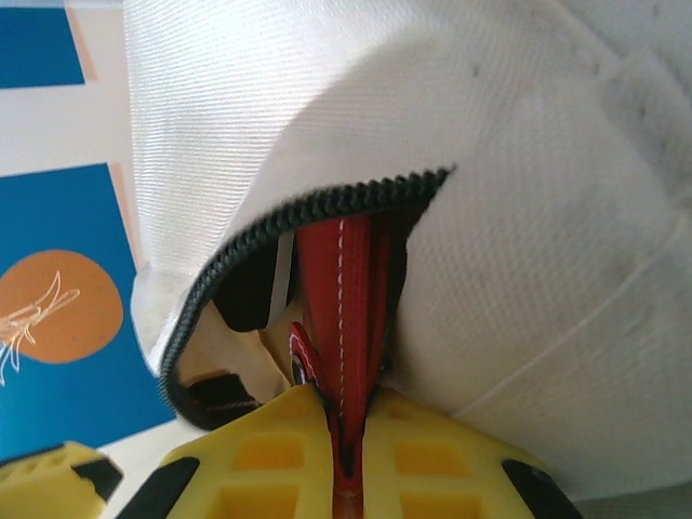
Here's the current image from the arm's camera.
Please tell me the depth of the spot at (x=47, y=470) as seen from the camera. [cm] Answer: 19.1 cm
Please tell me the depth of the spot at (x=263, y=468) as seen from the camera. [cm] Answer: 7.1 cm
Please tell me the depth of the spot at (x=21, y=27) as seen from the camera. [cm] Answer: 54.1 cm
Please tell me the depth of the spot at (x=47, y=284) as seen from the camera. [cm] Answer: 58.7 cm
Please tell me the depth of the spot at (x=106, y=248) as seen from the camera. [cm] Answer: 61.4 cm
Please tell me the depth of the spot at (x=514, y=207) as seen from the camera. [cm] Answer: 6.7 cm
